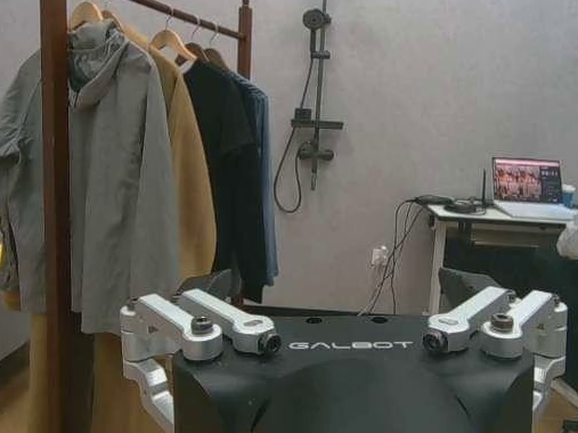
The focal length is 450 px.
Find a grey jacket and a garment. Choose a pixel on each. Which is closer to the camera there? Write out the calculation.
Grey jacket: pixel (124, 254), depth ≈ 97.5 cm
Garment: pixel (231, 150), depth ≈ 123.2 cm
Compare the depths: 97.5 < 123.2
Closer: grey jacket
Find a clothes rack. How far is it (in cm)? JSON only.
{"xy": [64, 323], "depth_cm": 101.5}
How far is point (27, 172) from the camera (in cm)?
107.5
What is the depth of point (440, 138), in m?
2.442
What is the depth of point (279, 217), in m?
2.462
